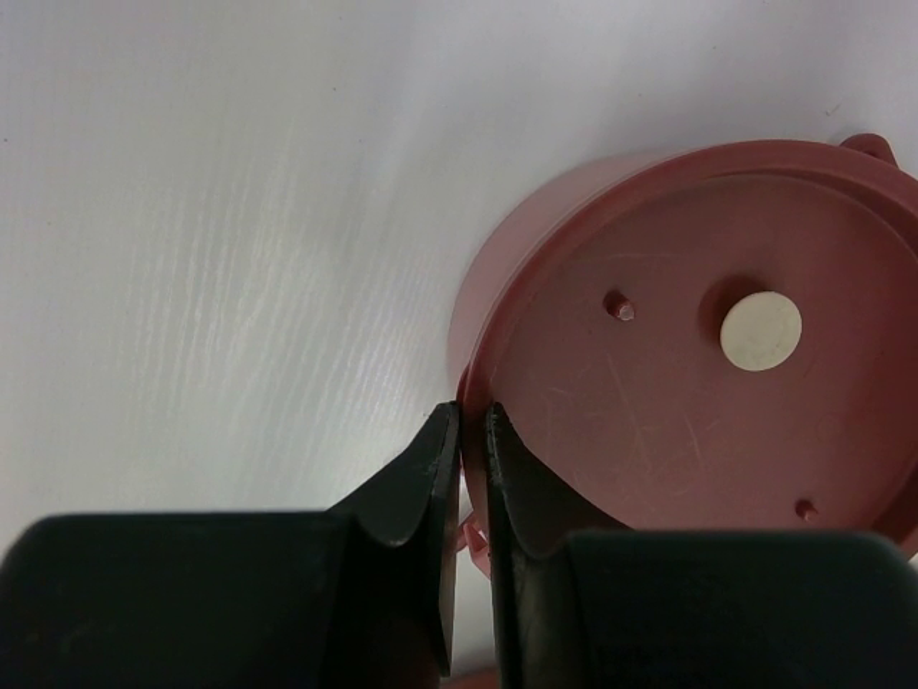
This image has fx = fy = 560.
Q: The flat red lid near <674, 389>: nearer than 10 cm to the end effector's fingertips?
A: Yes.
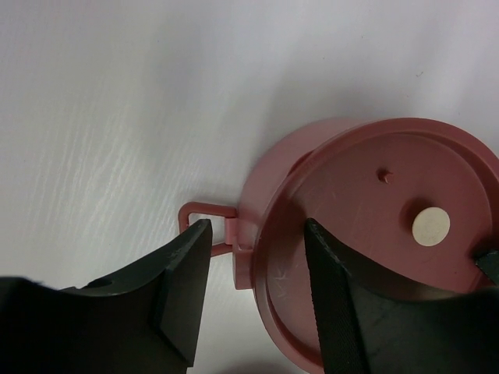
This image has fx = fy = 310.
Q: The side handle near <207, 209>: nearer than 10 cm to the end effector's fingertips?
A: Yes.
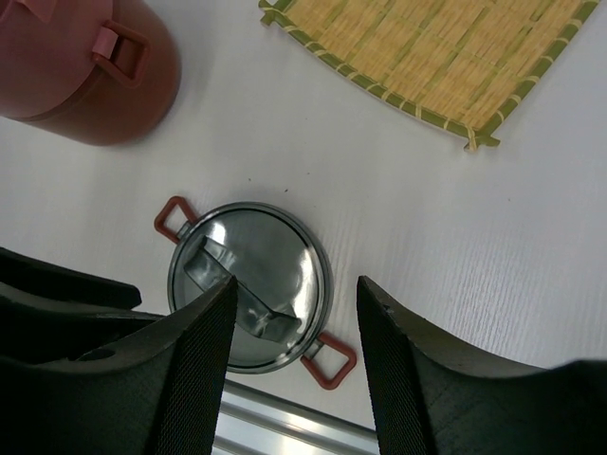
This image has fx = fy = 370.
Q: The dark-red lunch box near <86, 66>: nearer than 38 cm to the end effector's fingertips?
A: Yes.
